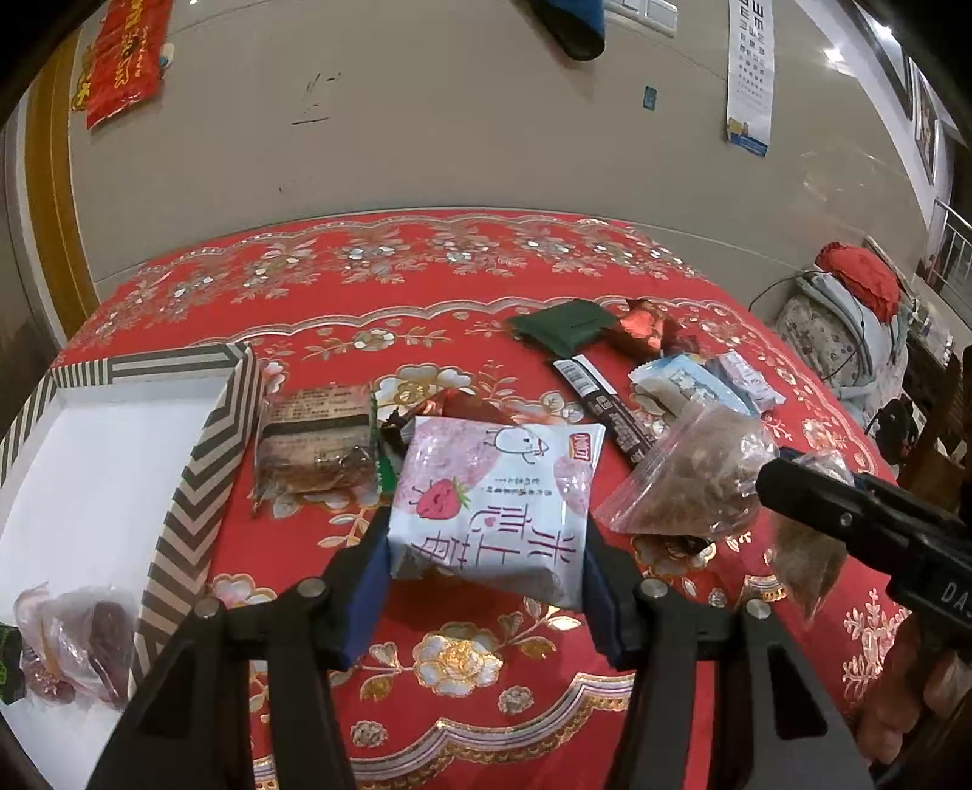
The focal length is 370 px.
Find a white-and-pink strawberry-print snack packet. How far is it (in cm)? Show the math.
Position in the image: (491, 503)
Edges: (396, 491), (586, 517)
Size in the image = √((586 − 396)² + (517 − 491)²) = 192 px
Actual size ≈ 5.7 cm
Distance = focal length × actual size / size in the image = 370 × 5.7 / 192 = 11.0 cm
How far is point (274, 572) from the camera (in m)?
0.123
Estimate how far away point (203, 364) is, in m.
0.164
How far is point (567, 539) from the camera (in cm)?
9.6
